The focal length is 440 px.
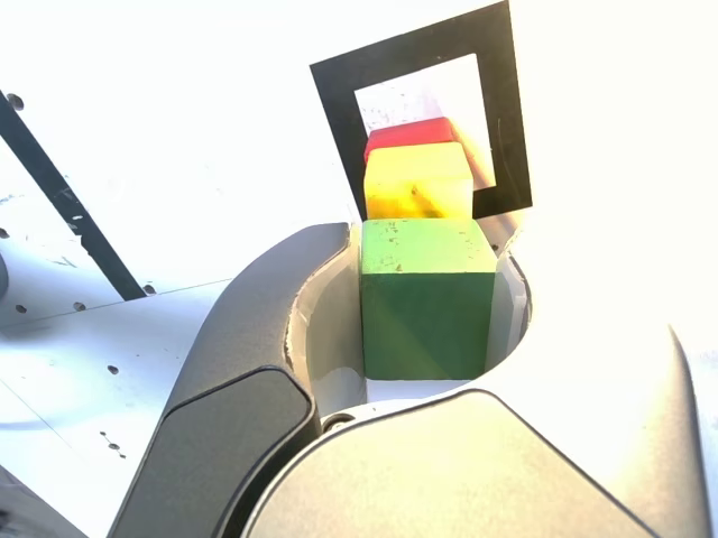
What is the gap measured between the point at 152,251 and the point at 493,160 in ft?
0.734

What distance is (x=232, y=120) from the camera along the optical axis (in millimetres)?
238

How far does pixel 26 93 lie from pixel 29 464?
1.371 ft

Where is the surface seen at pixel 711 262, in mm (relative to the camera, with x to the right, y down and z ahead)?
(210, -4, 256)

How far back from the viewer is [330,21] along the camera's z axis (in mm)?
207

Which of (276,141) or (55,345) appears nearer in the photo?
(276,141)

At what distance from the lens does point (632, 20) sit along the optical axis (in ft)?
0.640

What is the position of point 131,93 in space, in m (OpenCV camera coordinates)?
(-0.122, -0.096, 0.235)

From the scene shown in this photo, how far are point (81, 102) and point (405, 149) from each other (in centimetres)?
18.6

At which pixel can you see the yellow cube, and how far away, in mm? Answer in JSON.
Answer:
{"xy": [417, 185], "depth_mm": 161}

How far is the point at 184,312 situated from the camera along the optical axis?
32.0 centimetres

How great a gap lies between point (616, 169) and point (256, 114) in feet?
0.640

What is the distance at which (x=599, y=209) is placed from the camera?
245 mm

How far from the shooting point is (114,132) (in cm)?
24.9

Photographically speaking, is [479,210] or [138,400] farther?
[138,400]

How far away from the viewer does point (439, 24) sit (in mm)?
203

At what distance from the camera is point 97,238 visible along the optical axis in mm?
291

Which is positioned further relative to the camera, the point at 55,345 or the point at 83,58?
the point at 55,345

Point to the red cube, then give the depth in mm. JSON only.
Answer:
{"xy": [406, 136], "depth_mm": 213}

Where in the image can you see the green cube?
(426, 295)
